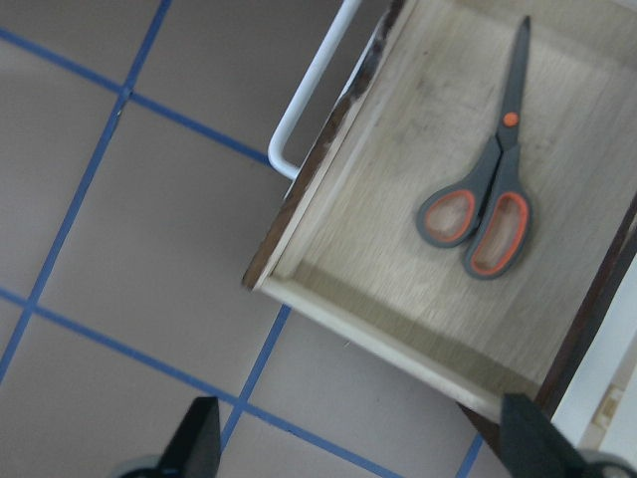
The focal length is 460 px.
What's the depth to pixel (16, 389)?
=> 48.0 centimetres.
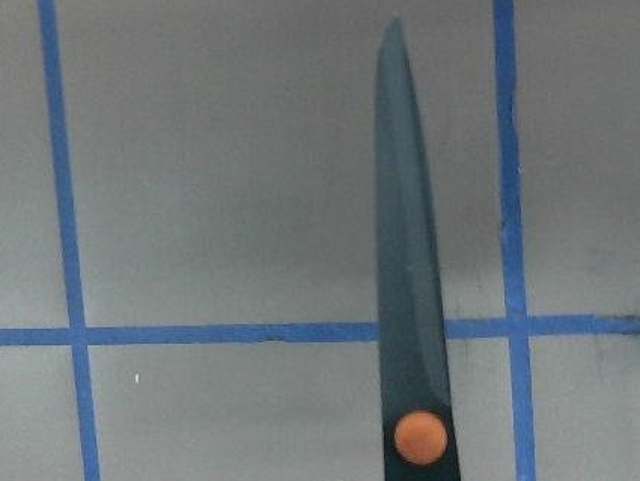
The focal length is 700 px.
What's the depth to pixel (62, 355)?
=> 40.3 centimetres.
